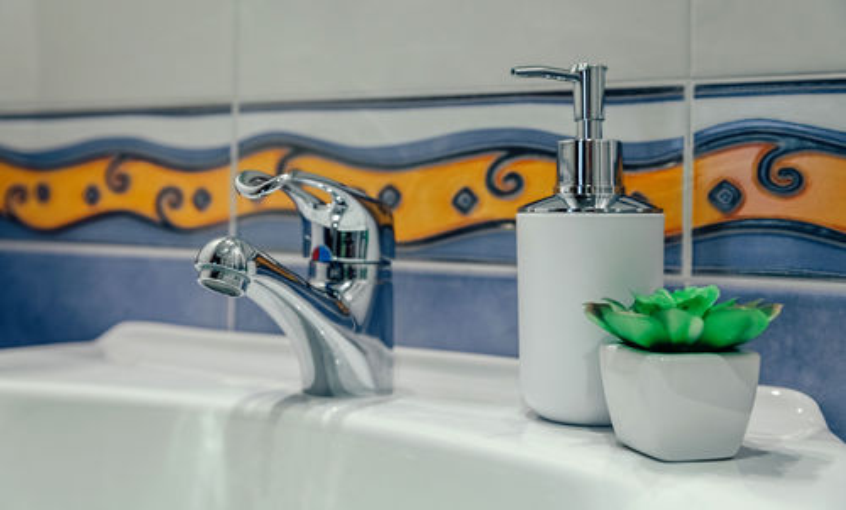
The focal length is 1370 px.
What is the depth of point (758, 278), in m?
0.729
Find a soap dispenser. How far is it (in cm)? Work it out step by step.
Position in the image: (579, 260)
Edge pixels: (565, 422), (599, 66)
Size in the image = √((599 - 565)² + (422 - 66)²) = 358 px
Actual size ≈ 17.7 cm
Distance = focal length × actual size / size in the image = 1370 × 17.7 / 358 = 67.7 cm
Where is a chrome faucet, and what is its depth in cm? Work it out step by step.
Position in the image: (330, 287)
Edge pixels: (264, 173), (376, 393)
Size in the image = √((376 - 264)² + (393 - 173)²) = 247 px
Actual size ≈ 13.7 cm
Distance = focal length × actual size / size in the image = 1370 × 13.7 / 247 = 76.0 cm
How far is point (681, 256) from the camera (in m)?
0.747
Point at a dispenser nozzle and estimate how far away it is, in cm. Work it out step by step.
Position in the image: (581, 94)
Edge pixels: (518, 66), (604, 119)
Size in the image = √((604 - 518)² + (119 - 66)²) = 101 px
Actual size ≈ 5.1 cm
Distance = focal length × actual size / size in the image = 1370 × 5.1 / 101 = 69.2 cm
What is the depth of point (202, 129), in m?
0.910
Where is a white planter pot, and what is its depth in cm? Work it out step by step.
Position in the image: (679, 400)
Edge pixels: (604, 390), (750, 409)
Size in the image = √((750 - 604)² + (409 - 390)²) = 147 px
Actual size ≈ 6.6 cm
Distance = focal length × actual size / size in the image = 1370 × 6.6 / 147 = 61.5 cm
